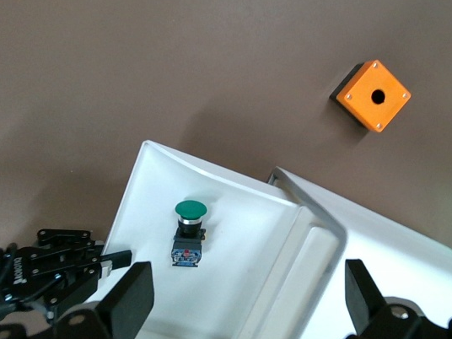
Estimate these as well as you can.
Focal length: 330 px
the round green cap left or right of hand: left
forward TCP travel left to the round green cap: 0.229 meters
